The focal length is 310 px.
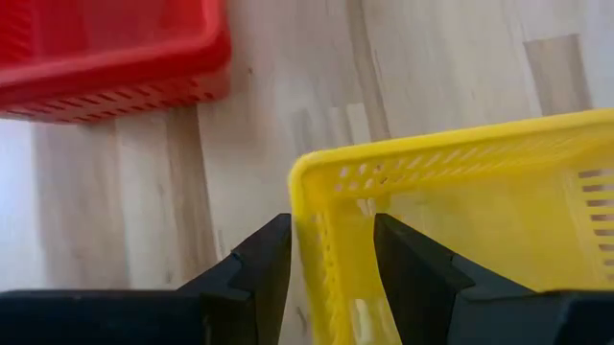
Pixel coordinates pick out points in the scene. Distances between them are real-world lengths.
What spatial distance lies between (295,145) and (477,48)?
0.12m

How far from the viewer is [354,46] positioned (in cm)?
18.3

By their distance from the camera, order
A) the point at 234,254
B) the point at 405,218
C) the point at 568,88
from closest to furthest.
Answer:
the point at 234,254, the point at 405,218, the point at 568,88

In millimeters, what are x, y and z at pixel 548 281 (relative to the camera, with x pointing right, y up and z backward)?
(125, -56, -161)

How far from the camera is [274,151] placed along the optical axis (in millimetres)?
176

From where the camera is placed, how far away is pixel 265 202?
0.17 m

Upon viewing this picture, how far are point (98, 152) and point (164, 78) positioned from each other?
0.09 metres

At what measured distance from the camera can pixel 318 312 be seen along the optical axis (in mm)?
100

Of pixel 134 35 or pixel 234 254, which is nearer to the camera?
pixel 234 254

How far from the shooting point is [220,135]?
0.575 ft

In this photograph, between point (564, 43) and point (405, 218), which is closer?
point (405, 218)

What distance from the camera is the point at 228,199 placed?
17.2 cm

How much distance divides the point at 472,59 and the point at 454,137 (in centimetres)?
10.4

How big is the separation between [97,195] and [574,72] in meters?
0.29

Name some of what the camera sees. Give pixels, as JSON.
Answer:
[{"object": "wall", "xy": [330, 278]}]

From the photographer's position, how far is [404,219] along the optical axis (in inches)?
6.48

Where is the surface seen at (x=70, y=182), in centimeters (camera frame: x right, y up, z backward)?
(-13.3, -0.4, -17.1)

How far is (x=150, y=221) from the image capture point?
171mm
